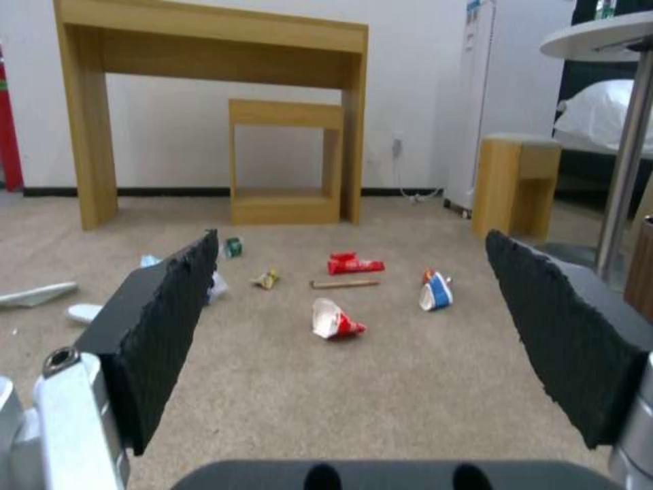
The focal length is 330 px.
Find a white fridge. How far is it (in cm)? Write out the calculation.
Position in the image: (509, 84)
Edge pixels: (457, 99), (554, 112)
Apparent size = √((554 − 457)² + (112 − 99)²) = 98 px
Real size ≈ 60.5 cm
Depth = focal length × real size ÷ apparent size = 330 × 60.5 ÷ 98 = 203.7 cm
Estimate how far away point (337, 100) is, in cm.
236.3
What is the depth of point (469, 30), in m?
2.020
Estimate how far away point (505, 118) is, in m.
1.995
